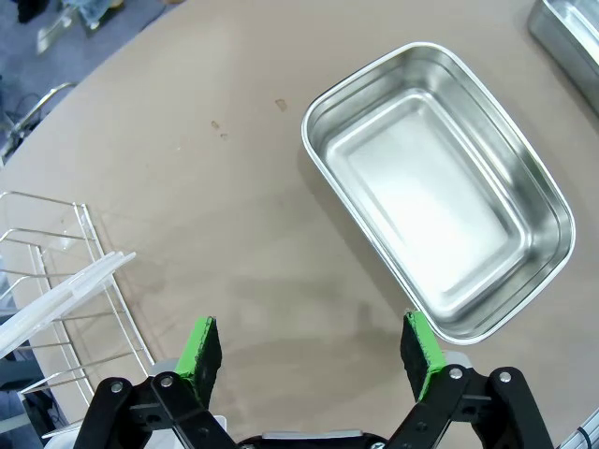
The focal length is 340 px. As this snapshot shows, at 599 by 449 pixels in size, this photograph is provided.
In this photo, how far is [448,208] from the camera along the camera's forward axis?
23.9cm

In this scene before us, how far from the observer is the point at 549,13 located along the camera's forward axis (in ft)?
0.650

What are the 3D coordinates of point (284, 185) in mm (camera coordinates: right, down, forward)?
(-12, -30, 260)

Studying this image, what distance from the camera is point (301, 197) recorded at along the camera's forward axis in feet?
0.844

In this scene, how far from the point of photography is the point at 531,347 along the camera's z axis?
21.6cm

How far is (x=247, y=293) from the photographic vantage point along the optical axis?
0.834 ft

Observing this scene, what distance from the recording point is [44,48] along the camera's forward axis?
1567 millimetres

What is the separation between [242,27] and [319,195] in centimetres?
18.4

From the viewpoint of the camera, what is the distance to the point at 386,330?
0.236 metres

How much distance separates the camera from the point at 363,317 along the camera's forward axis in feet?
0.787

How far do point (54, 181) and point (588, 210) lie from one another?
527mm

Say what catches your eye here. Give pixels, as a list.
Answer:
- rack (56, 282)

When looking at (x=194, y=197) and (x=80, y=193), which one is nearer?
(x=194, y=197)

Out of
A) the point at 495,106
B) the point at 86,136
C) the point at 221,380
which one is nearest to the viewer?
the point at 495,106

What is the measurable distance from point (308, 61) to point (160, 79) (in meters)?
0.145

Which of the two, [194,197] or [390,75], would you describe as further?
[194,197]

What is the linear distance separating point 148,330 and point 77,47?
2.039 metres

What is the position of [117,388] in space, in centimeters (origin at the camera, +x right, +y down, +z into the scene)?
(-5.6, 5.0, 8.5)
